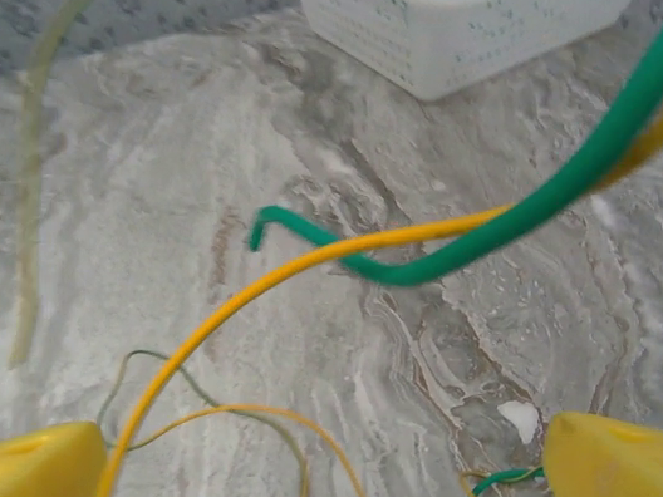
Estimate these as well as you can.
**Question:** depth of the spot at (158, 26)
A: 59.8 cm
B: 42.5 cm
**Answer:** A: 59.8 cm

**Question:** depth from camera for the spot at (259, 78)
A: 228.4 cm
B: 500.2 cm
C: 104.3 cm
D: 47.6 cm
**Answer:** D: 47.6 cm

**Question:** In this image, is the spot at (24, 355) over 11 cm away from the camera?
A: Yes
B: No
**Answer:** A: Yes

**Question:** Could you estimate how far the spot at (178, 119) is from the camera?
A: 43.0 cm
B: 133.0 cm
C: 75.6 cm
D: 234.1 cm
**Answer:** A: 43.0 cm

**Question:** Estimate the camera's range to the spot at (209, 438).
A: 23.7 cm
B: 8.1 cm
C: 4.7 cm
D: 13.8 cm
**Answer:** A: 23.7 cm

**Question:** Is the spot at (373, 316) or is the spot at (337, 200) the farther one from the camera?
A: the spot at (337, 200)
B: the spot at (373, 316)
**Answer:** A: the spot at (337, 200)

